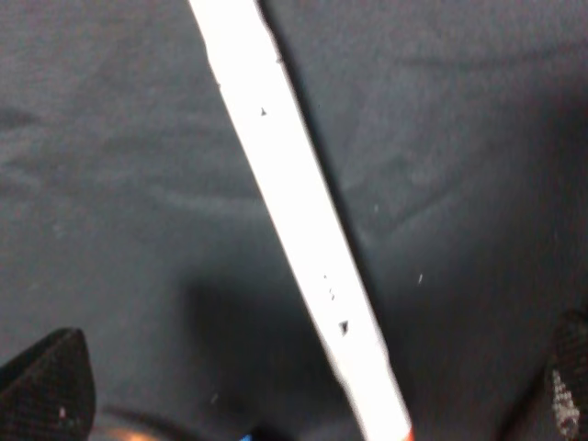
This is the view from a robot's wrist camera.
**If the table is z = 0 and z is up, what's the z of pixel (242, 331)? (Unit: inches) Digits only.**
0.0

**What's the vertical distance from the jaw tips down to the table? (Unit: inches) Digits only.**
1.6

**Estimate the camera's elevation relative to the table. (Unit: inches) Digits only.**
6.0

